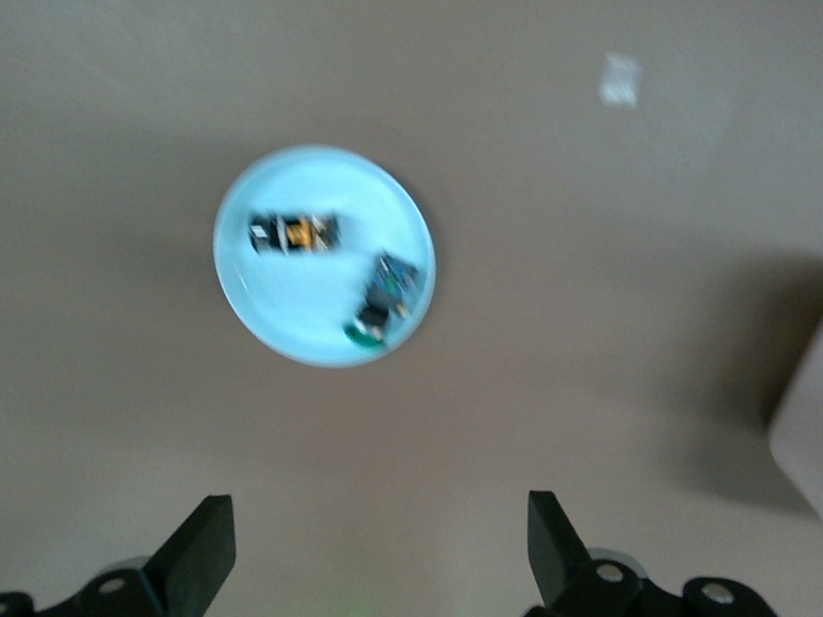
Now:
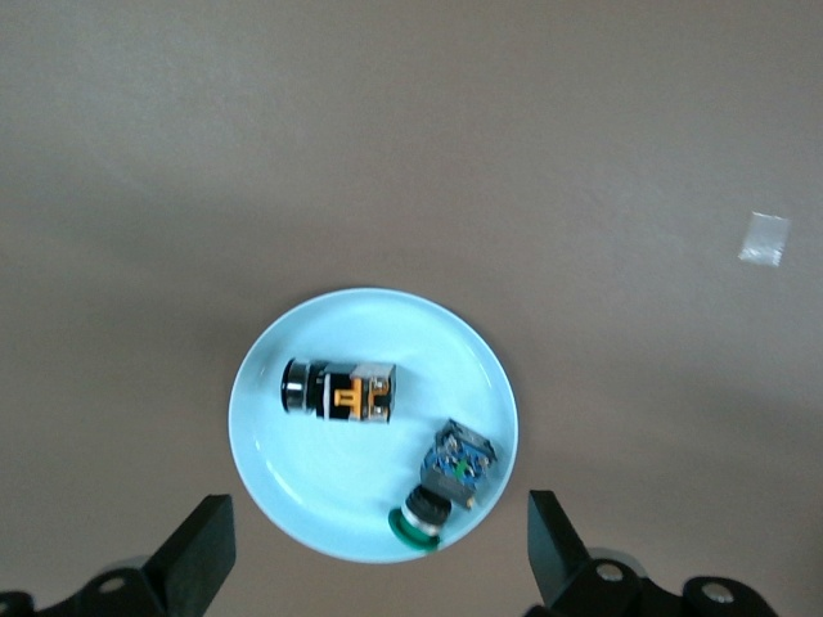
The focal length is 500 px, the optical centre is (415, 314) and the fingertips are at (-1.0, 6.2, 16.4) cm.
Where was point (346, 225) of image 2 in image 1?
[284, 99]
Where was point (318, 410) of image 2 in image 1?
[280, 251]
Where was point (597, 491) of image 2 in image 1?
[505, 302]
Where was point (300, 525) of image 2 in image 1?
[280, 341]
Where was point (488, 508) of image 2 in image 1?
[419, 318]
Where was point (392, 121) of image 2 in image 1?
[309, 7]
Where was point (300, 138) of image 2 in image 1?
[237, 29]
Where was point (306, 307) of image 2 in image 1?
[262, 171]
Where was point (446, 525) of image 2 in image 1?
[390, 332]
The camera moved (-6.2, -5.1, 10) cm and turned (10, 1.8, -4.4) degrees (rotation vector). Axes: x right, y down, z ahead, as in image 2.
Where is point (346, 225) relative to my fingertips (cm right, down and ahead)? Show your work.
Match in image 1: (284, 99)
Lens distortion: small
With the camera's turn undone = (284, 99) rotated by (-10, -1.8, 4.4) degrees = (288, 185)
Disparity in x = 288 - 346 = -58 px
Pixels from centre = 288 - 415 = -127 px
Depth = (focal length * move right - pixels from centre * move ahead) / disparity = (500 * (-6.2) - (-127) * 10) / (-58) = (-3100 - (-1270)) / (-58) = -1830 / (-58) = 31.6 cm
Right of the camera = (x - centre x) * depth / focal length = (346 - 415) * 31.6 / 500 = -4.4 cm
Down from the camera = (y - centre y) * depth / focal length = (225 - 314) * 31.6 / 500 = -5.6 cm
From the fingertips = (right, down, depth) - fingertips = (-4.4, -5.6, 31.6) - (-1.0, 6.2, 16.4) = (-3.4, -11.8, 15.2) cm
Is that point where the fingertips would close? no
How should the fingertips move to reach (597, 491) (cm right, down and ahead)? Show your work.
Match in image 1: (505, 302)
Lens distortion: small
With the camera's turn undone = (505, 302) rotated by (-10, -1.8, 4.4) degrees = (487, 396)
Disparity in x = 487 - 597 = -110 px
Pixels from centre = 487 - 415 = 72 px
Depth = (focal length * move right - pixels from centre * move ahead) / disparity = (500 * (-6.2) - 72 * 10) / (-110) = (-3100 - 720) / (-110) = -3820 / (-110) = 34.7 cm
Right of the camera = (x - centre x) * depth / focal length = (597 - 415) * 34.7 / 500 = 12.6 cm
Down from the camera = (y - centre y) * depth / focal length = (491 - 314) * 34.7 / 500 = 12.3 cm
From the fingertips = (right, down, depth) - fingertips = (12.6, 12.3, 34.7) - (-1.0, 6.2, 16.4) = (13.6, 6.1, 18.3) cm
Is that point where the fingertips would close? no
